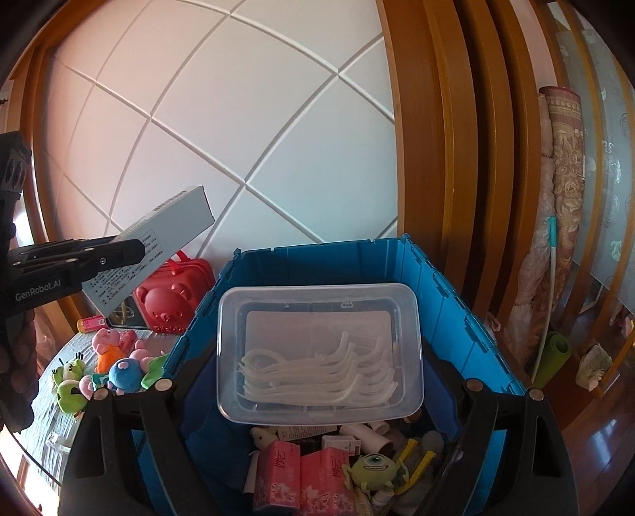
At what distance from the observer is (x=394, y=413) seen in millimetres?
85

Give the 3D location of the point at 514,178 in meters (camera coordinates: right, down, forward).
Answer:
(0.590, -0.272, 0.517)

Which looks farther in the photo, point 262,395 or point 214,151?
point 214,151

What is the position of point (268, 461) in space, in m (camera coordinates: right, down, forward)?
(-0.072, 0.284, 0.272)

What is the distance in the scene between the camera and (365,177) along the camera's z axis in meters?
0.669

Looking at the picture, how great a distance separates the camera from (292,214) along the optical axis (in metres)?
0.718

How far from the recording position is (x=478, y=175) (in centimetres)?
54.5

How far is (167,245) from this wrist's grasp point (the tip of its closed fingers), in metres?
0.145

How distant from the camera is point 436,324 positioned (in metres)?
0.360

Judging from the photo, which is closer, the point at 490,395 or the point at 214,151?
the point at 490,395

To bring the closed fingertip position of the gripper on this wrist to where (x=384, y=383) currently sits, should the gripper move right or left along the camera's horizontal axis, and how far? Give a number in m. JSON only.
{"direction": "right", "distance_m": 0.027}

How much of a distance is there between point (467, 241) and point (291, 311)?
0.655 m

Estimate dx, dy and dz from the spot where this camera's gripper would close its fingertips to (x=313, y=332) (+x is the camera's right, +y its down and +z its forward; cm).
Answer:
(-0.3, -0.9, -2.7)

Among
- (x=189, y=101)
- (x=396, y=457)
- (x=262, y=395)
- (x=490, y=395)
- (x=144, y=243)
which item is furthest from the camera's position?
(x=189, y=101)

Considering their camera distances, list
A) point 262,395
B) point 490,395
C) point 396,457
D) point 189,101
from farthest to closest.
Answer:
point 189,101
point 396,457
point 262,395
point 490,395

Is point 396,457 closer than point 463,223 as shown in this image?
Yes

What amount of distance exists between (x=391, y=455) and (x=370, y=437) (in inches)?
2.12

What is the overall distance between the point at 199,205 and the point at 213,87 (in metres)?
0.615

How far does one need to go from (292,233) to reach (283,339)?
66.0cm

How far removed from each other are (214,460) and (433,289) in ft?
1.450

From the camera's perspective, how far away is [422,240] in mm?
636

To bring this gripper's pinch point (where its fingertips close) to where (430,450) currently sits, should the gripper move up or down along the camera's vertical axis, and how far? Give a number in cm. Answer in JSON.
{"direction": "down", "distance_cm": 21.8}

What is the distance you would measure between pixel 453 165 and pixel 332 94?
0.376 meters

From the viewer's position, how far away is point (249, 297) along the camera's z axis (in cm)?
11.1

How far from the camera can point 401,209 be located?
24.46 inches

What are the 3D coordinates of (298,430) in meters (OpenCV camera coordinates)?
(-0.035, 0.299, 0.381)

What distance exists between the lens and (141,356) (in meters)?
0.533
